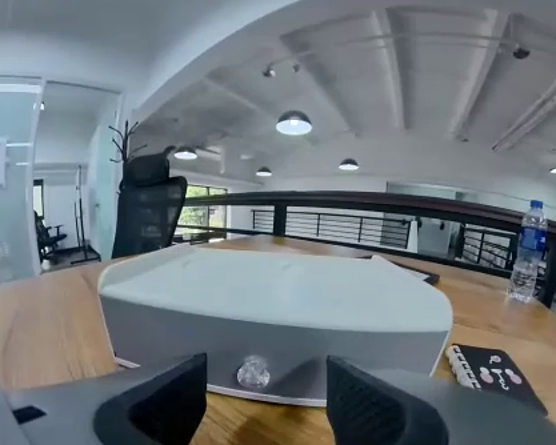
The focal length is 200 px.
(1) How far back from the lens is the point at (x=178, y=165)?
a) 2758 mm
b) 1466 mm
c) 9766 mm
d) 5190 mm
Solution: d)
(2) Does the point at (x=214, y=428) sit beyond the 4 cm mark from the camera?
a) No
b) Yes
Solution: b)
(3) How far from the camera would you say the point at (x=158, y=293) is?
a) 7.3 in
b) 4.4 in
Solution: b)
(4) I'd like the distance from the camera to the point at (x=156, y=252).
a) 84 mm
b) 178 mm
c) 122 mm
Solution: b)
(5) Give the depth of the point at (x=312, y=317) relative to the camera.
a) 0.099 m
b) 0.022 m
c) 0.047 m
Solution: a)
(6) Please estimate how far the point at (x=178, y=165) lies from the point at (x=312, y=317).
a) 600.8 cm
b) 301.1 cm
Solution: a)
